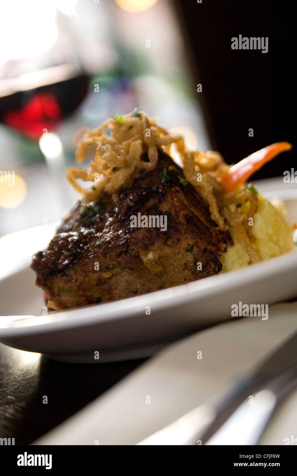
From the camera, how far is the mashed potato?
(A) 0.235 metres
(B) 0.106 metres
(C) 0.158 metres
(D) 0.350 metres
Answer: D
